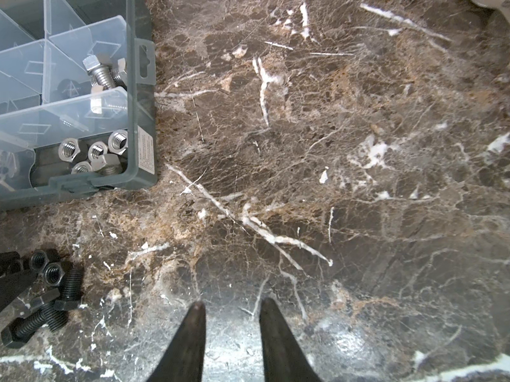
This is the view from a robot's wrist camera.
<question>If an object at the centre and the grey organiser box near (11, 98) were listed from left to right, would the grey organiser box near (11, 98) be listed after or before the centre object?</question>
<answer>Before.</answer>
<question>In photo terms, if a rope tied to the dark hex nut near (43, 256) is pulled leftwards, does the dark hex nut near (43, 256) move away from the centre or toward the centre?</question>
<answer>Away from the centre.</answer>
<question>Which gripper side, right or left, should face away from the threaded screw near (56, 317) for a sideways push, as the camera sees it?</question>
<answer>Right.</answer>
